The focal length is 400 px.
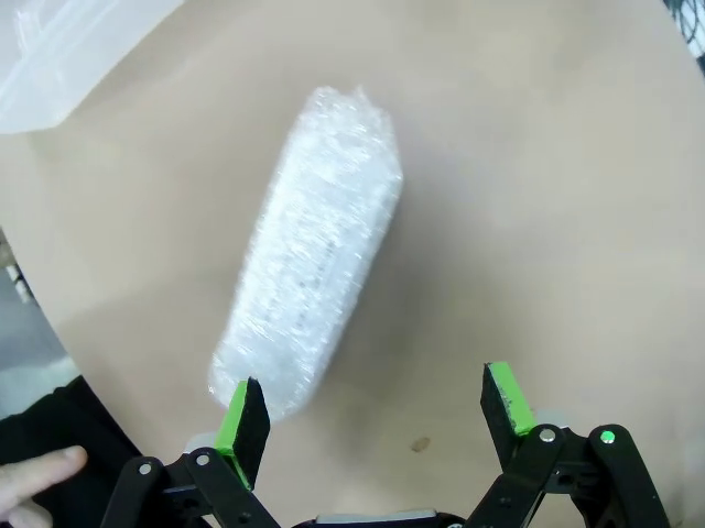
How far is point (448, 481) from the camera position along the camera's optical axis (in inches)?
11.33

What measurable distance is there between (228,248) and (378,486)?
22.3cm

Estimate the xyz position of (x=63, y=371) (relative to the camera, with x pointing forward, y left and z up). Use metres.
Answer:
(1.413, 1.288, -0.461)

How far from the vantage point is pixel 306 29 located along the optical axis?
223 millimetres

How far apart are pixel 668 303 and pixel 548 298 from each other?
0.372ft

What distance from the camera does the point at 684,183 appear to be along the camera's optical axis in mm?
219

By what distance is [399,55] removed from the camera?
0.731ft

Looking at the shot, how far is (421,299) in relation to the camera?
25.6 centimetres

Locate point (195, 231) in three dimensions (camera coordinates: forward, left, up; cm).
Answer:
(26.0, 10.7, 2.5)

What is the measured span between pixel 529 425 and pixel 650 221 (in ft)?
0.73

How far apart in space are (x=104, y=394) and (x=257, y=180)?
24.5 cm

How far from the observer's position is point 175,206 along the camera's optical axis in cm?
25.7

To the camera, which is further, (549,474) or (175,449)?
(175,449)

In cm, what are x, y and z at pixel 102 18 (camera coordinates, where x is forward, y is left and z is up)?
(22.7, 19.8, 20.0)

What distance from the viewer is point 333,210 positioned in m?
0.17

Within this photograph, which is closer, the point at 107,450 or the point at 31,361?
the point at 107,450

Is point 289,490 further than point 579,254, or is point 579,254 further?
point 289,490

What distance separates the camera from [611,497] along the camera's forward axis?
0.07 meters

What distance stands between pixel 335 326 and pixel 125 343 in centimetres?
20.8

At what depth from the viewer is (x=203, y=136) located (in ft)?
0.80

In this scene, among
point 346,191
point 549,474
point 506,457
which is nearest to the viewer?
point 549,474

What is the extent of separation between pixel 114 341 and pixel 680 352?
1.560 feet

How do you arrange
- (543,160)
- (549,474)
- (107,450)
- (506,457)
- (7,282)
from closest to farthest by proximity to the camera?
(549,474) → (506,457) → (543,160) → (107,450) → (7,282)
